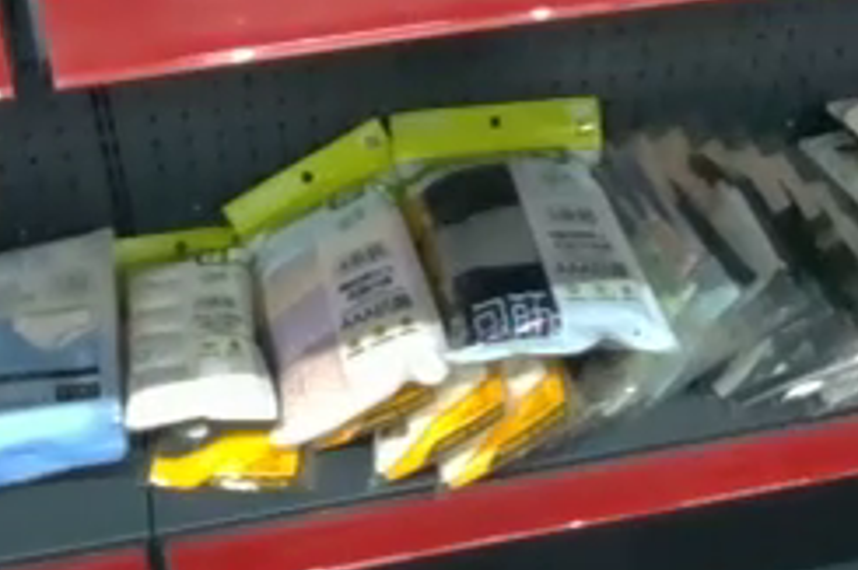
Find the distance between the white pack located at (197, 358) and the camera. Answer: Approx. 78.9 centimeters.
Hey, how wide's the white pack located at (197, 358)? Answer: Approx. 8.4 centimeters.
